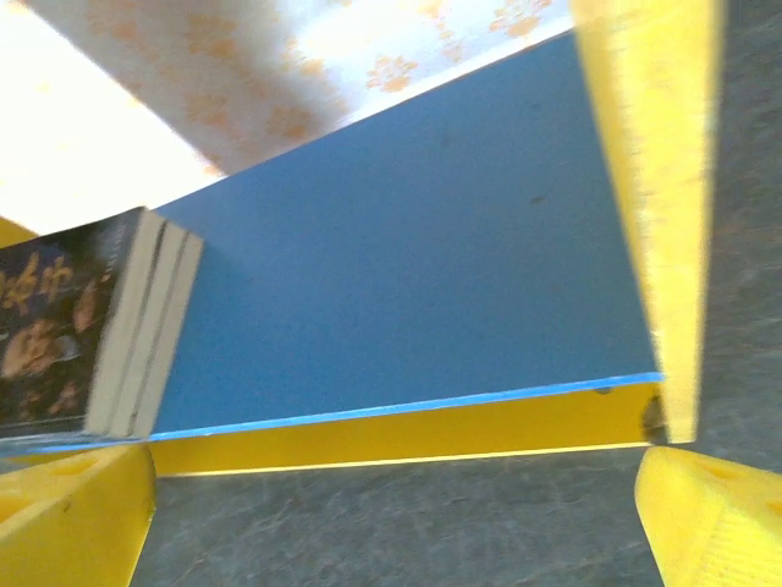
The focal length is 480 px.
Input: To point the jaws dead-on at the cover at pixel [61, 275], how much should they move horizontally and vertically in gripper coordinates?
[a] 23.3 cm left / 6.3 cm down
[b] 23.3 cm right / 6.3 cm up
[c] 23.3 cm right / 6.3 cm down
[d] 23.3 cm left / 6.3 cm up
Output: [a]
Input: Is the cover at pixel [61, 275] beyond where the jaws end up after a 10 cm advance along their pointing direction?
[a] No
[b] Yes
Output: [b]
